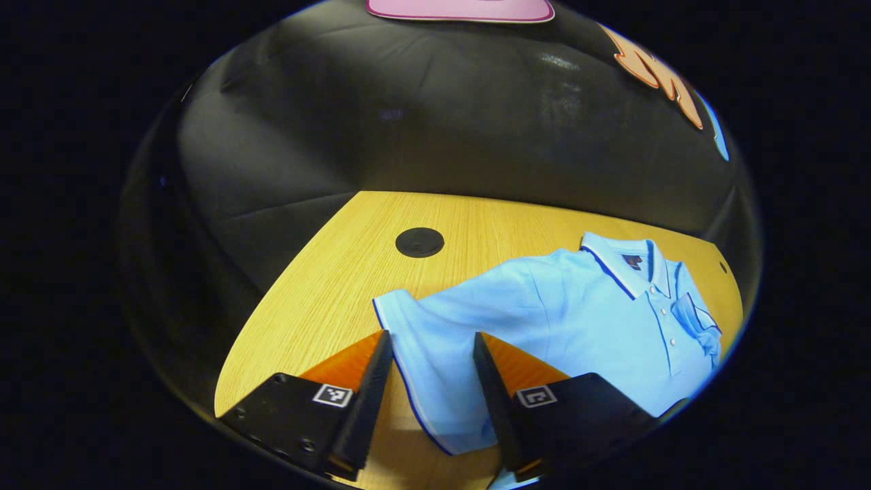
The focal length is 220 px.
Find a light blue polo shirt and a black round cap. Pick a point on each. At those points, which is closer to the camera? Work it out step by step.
Light blue polo shirt: pixel (584, 320), depth ≈ 15.0 cm
Black round cap: pixel (420, 242), depth ≈ 23.5 cm
Comparison: 15.0 < 23.5
Answer: light blue polo shirt
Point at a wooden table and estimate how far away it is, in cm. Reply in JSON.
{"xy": [327, 293], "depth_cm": 17.4}
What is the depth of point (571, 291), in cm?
17.7
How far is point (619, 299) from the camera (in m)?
0.16
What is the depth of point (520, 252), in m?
0.23
